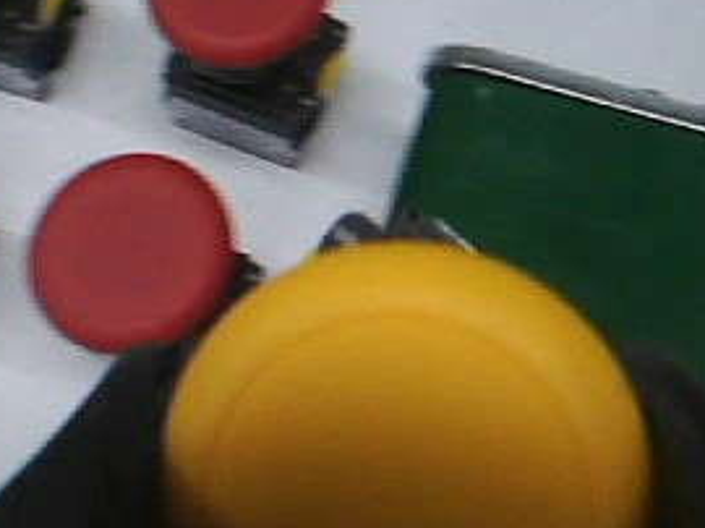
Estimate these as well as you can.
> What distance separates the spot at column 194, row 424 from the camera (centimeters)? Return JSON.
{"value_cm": 10.5}
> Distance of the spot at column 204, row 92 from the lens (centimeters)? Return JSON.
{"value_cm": 28.7}
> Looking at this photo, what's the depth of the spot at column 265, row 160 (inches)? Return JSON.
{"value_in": 12.5}
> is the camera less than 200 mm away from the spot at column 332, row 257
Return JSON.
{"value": true}
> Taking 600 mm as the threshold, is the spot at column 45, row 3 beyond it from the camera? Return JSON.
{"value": false}
